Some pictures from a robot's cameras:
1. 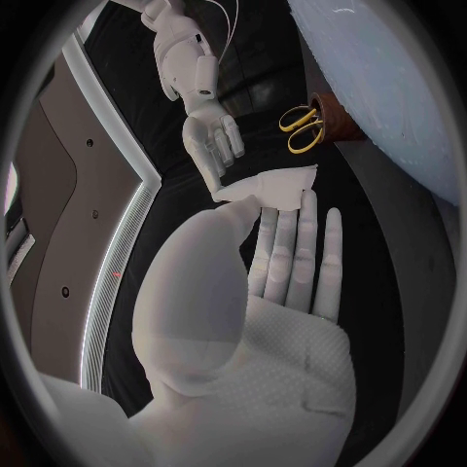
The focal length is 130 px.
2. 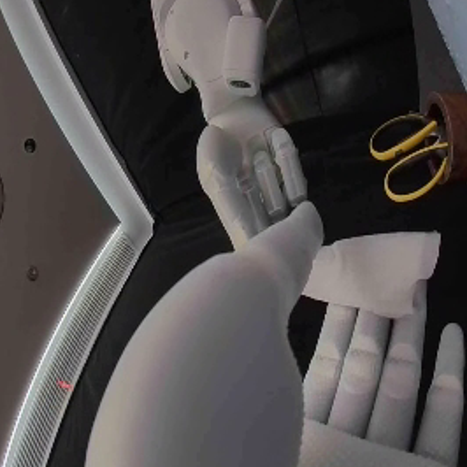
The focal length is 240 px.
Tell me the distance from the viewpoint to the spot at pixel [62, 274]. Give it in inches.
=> about 46.9 inches
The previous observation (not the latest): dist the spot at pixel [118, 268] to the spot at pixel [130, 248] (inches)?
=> about 8.7 inches
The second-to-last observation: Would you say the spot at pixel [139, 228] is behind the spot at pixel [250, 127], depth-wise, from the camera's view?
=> yes
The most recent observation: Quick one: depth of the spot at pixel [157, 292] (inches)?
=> about 45.9 inches
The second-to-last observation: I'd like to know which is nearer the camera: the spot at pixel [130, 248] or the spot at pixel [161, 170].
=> the spot at pixel [130, 248]
